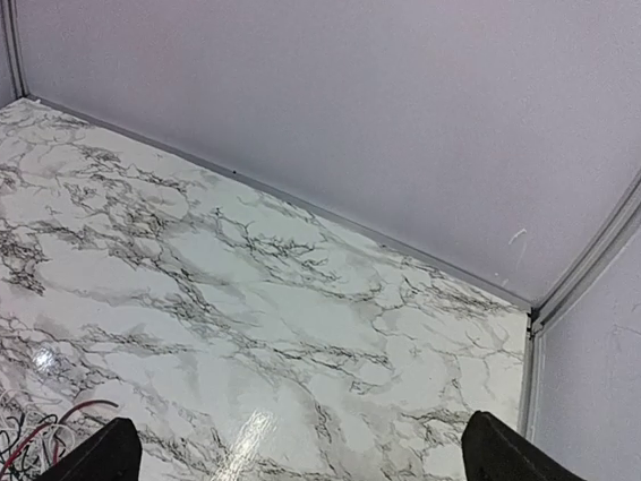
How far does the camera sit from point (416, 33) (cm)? 38.9 cm
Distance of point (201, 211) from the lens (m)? 0.524 m
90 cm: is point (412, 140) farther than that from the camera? no
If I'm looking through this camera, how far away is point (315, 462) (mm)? 317 mm
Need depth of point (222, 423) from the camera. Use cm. 32.6 cm
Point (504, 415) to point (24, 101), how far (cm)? 107.1 cm
